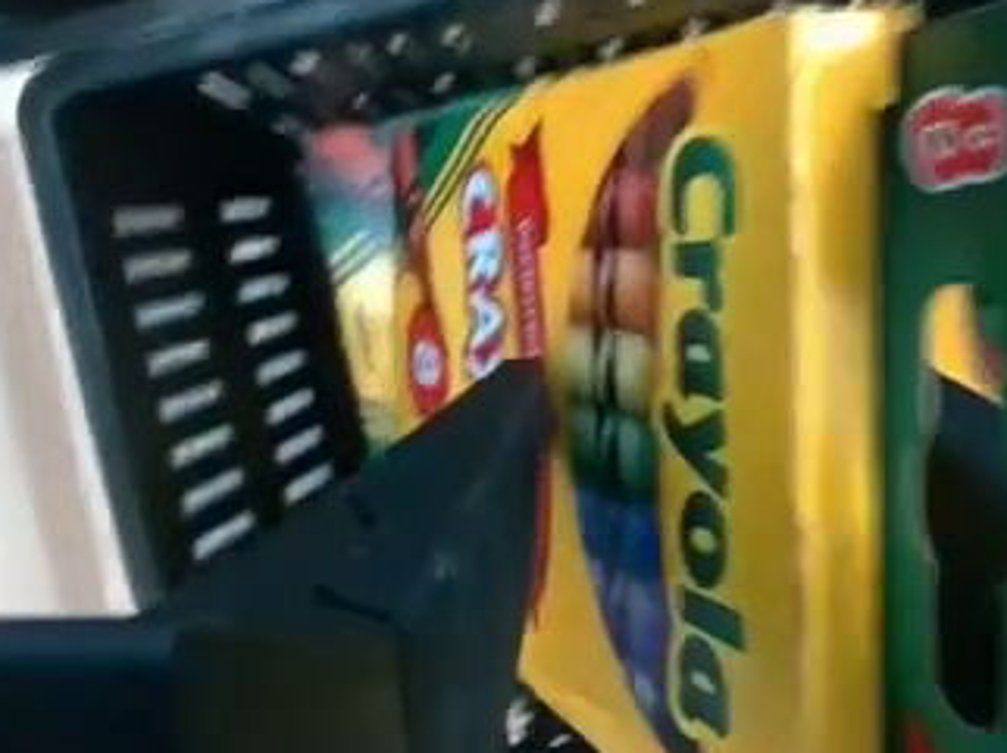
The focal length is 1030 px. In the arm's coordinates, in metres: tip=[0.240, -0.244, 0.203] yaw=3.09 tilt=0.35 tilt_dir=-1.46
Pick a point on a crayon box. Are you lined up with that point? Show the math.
Crayon box: pixel (727, 373)
Going straight down, the gripper lands at: (730, 417)
Gap right in the picture ≈ -0.001 m
Gap up in the picture ≈ 0.009 m
Picture right, in the arm's axes = (cos(yaw), sin(yaw)) = (cos(3.09), sin(3.09)) = (-0.999, 0.052)
Picture up, in the arm's axes = (-sin(yaw), cos(yaw)) = (-0.052, -0.999)
Move = gap right * picture right + gap up * picture up = -0.001 * (-0.999, 0.052) + 0.009 * (-0.052, -0.999) = (0.001, -0.009) m
Target = tip + move = (0.240, -0.244) + (0.001, -0.009) = (0.241, -0.253) m
Length of the move = sqrt(0.001^2 + (-0.009)^2) = 0.009 m
Lined up (within 0.02 m)? 0.009 < 0.02, so yes
